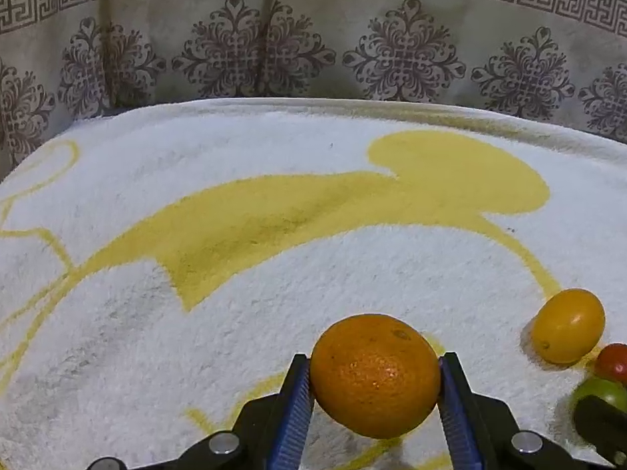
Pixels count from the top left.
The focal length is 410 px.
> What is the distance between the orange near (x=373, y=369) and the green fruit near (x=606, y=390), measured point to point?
~11.7 cm
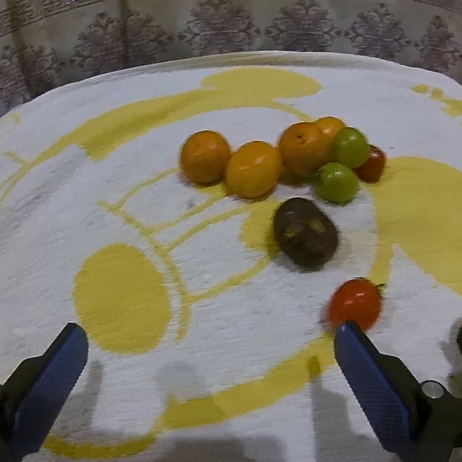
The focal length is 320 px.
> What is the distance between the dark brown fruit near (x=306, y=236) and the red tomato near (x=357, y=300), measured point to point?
~4.6 cm
